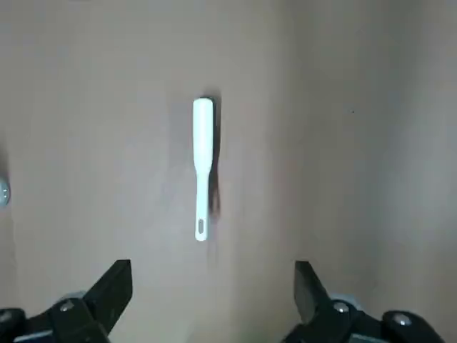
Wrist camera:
Lining my fingers up with the brush handle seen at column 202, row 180 takes a sideways move of 5.3 cm to the left.
Along where the gripper points, the separation between its tips and the brush handle is 40.0 cm.
